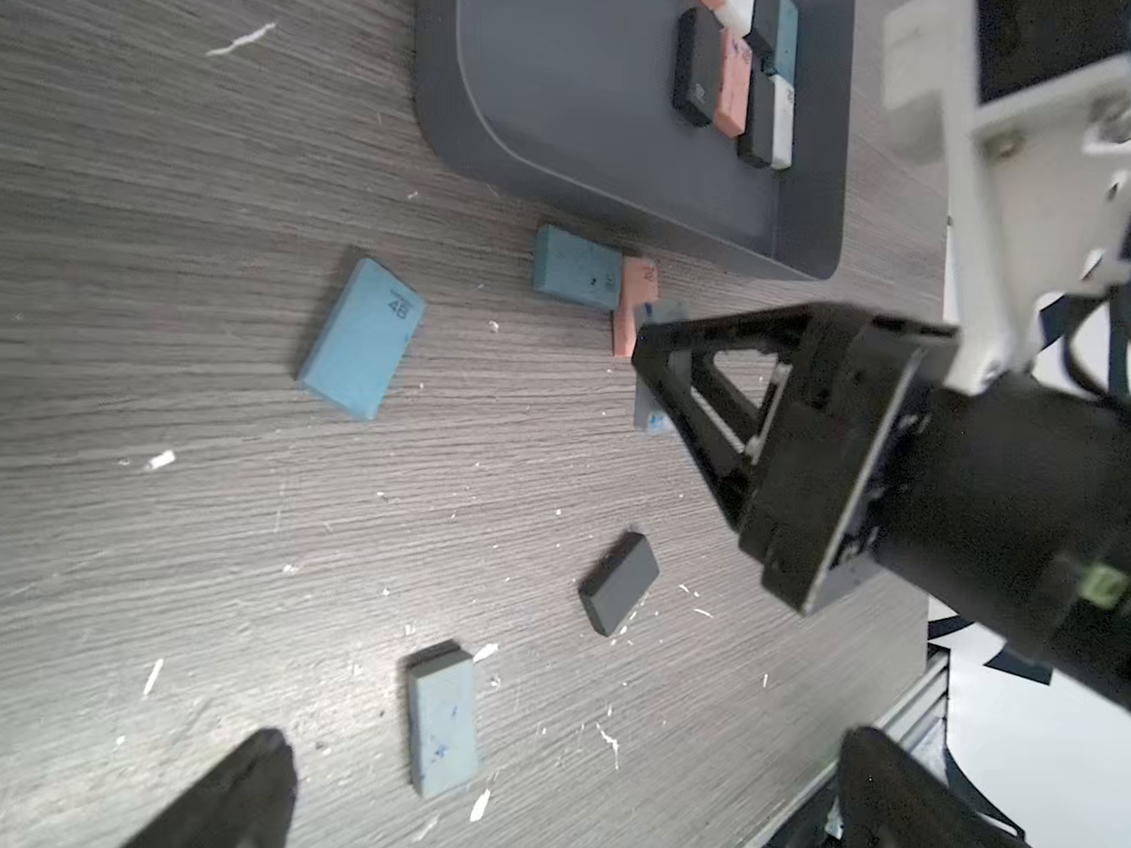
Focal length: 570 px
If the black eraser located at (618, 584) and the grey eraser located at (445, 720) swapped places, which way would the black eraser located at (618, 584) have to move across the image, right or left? Left
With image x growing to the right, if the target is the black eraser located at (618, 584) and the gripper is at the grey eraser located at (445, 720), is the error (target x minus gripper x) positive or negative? Positive
